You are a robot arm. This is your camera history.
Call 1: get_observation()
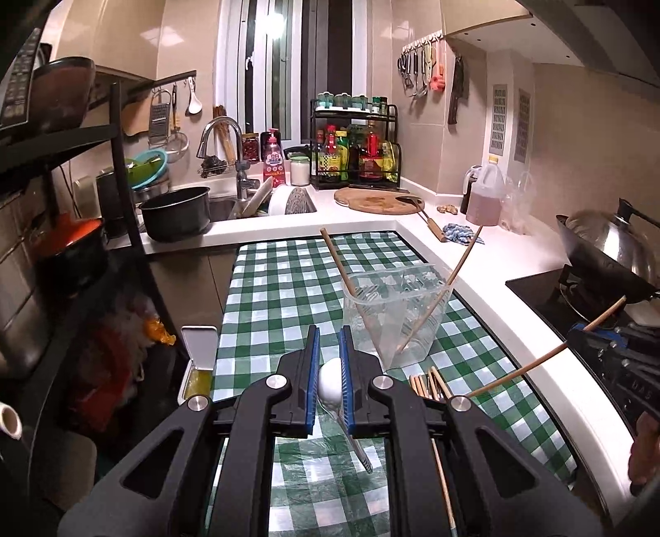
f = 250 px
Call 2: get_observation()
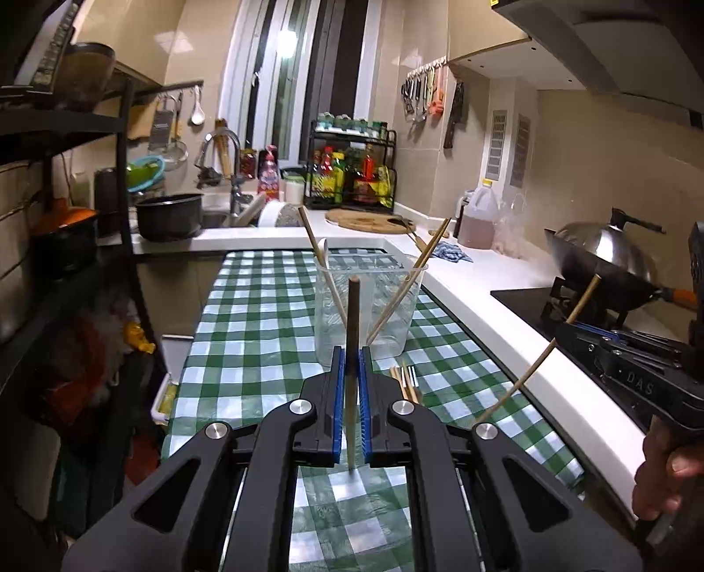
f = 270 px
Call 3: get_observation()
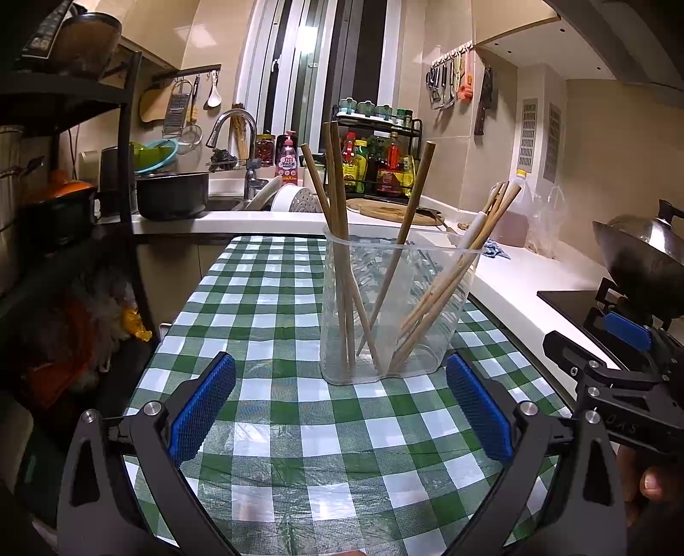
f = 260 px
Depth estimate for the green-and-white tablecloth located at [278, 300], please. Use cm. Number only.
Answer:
39.6
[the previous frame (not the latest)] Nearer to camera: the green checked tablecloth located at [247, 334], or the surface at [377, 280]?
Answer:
surface at [377, 280]
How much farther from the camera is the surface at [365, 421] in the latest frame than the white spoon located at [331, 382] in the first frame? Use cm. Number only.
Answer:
10.8
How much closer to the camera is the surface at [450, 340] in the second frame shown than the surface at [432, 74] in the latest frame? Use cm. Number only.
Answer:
39.3
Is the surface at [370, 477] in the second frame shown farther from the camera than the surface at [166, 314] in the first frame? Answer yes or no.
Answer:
no
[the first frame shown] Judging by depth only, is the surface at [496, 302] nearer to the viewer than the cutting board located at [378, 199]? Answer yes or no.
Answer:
yes
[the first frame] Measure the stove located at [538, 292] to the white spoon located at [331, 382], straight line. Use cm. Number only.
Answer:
56.3
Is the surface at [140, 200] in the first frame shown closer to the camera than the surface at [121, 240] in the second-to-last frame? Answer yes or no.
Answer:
no
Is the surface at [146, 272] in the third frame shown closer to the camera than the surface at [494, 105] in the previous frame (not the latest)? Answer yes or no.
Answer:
yes
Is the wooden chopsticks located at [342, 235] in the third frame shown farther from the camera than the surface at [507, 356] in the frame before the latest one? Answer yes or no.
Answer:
no
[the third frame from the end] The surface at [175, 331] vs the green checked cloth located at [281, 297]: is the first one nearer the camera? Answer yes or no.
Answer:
no
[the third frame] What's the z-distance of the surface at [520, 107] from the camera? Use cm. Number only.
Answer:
65.9
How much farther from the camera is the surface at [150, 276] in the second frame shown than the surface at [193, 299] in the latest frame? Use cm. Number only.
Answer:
32.1
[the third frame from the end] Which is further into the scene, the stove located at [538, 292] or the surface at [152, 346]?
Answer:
surface at [152, 346]
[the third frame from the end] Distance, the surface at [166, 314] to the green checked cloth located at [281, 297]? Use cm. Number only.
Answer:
54.4
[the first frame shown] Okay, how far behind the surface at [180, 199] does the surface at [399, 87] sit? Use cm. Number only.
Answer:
24.6
